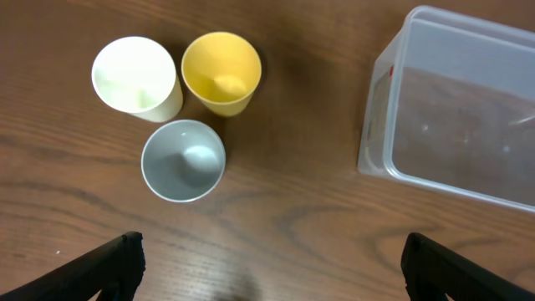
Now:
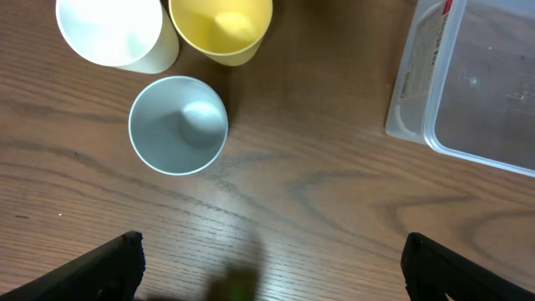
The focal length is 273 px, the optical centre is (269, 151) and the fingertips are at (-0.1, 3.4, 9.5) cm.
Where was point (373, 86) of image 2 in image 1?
[345, 133]
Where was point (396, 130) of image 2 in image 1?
[367, 169]
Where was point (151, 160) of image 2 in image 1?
[158, 189]
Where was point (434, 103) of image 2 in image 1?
[389, 139]
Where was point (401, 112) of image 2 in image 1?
[369, 153]
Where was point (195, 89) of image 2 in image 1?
[197, 133]
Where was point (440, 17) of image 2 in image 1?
[388, 77]
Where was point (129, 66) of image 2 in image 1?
[142, 114]
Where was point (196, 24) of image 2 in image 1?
[199, 81]
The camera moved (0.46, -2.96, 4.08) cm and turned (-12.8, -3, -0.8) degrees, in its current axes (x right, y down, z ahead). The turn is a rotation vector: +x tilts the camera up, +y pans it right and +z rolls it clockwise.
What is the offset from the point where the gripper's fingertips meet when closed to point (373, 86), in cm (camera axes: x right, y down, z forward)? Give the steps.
Match in image 1: (345, 133)
Lens distortion: small
Corrected for the turn = (345, 133) rotated by (12.8, 3, 0.8) degrees = (365, 70)
Disparity in y = 70 - 86 = -16 px
Pixels from centre = 70 - 151 = -81 px
Depth = (focal length · move down - pixels from centre · move ahead) / disparity = (273 · (-2.96) - (-81) · 4.08) / (-16) = (-808.08 - (-330.48)) / (-16) = -477.6 / (-16) = 29.9 cm
Right of the camera = (x - centre x) · depth / focal length = (373 - 269) · 29.9 / 273 = 11.4 cm
Down from the camera = (y - centre y) · depth / focal length = (86 - 151) · 29.9 / 273 = -7.1 cm
From the fingertips = (right, down, depth) - fingertips = (11.4, -7.1, 29.9) - (-0.1, 3.4, 9.5) = (11.5, -10.5, 20.4) cm
Between the fingers? no
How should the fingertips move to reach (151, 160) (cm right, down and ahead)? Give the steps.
Match in image 1: (158, 189)
Lens distortion: small
Corrected for the turn = (158, 189) rotated by (12.8, 3, 0.8) degrees = (175, 126)
Disparity in y = 126 - 160 = -34 px
Pixels from centre = 126 - 151 = -25 px
Depth = (focal length · move down - pixels from centre · move ahead) / disparity = (273 · (-2.96) - (-25) · 4.08) / (-34) = (-808.08 - (-102)) / (-34) = -706.08 / (-34) = 20.8 cm
Right of the camera = (x - centre x) · depth / focal length = (151 - 269) · 20.8 / 273 = -9.0 cm
Down from the camera = (y - centre y) · depth / focal length = (160 - 151) · 20.8 / 273 = 0.7 cm
From the fingertips = (right, down, depth) - fingertips = (-9.0, 0.7, 20.8) - (-0.1, 3.4, 9.5) = (-8.9, -2.7, 11.3) cm
Between the fingers? no
